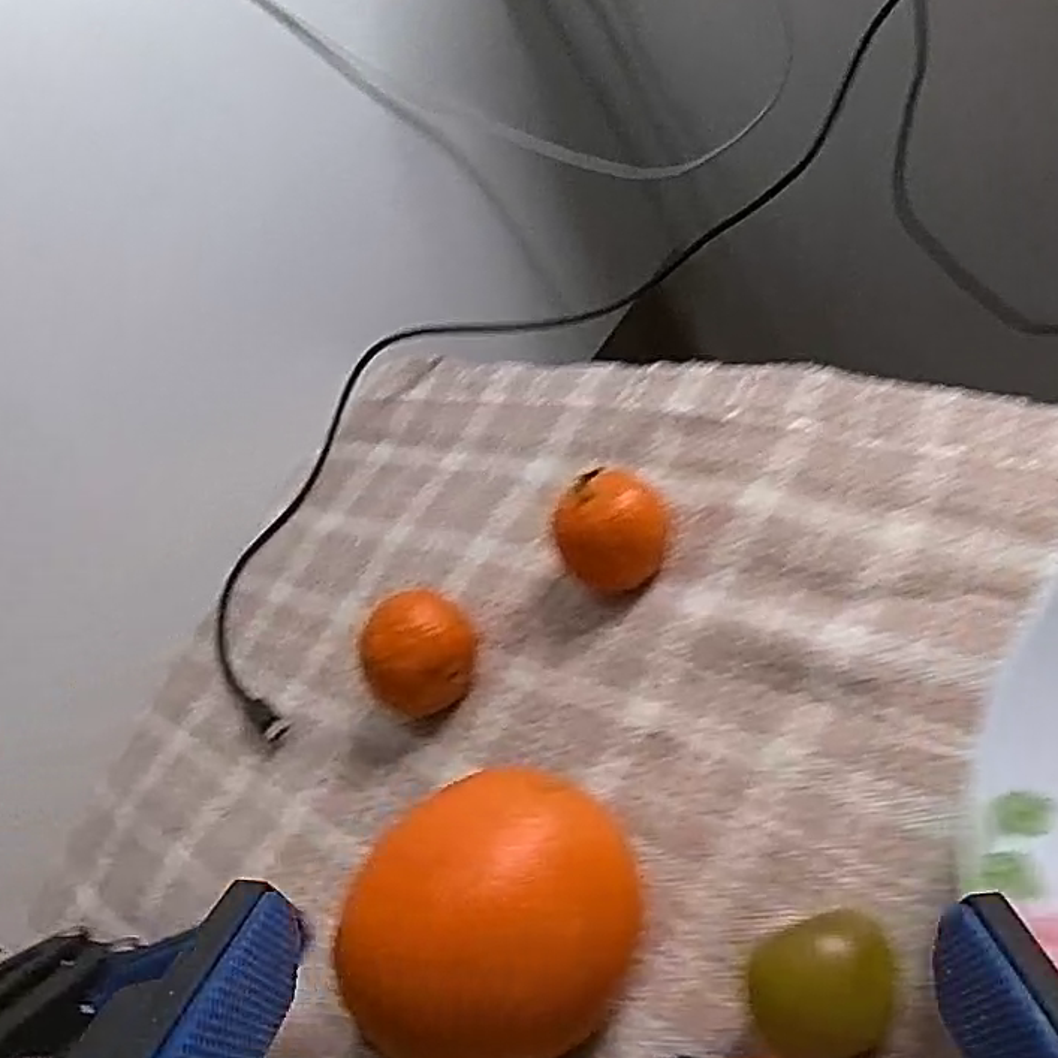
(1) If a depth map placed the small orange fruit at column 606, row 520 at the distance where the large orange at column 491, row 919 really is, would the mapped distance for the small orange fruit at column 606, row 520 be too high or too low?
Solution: Too low
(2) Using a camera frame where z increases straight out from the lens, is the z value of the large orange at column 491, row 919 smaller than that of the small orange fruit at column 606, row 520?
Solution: Yes
